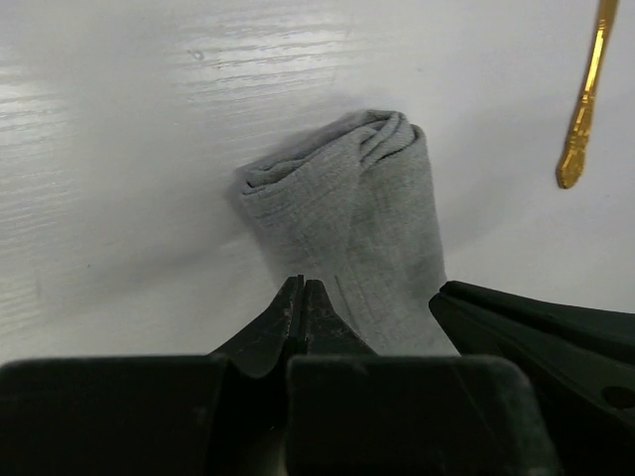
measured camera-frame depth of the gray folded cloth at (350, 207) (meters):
0.18
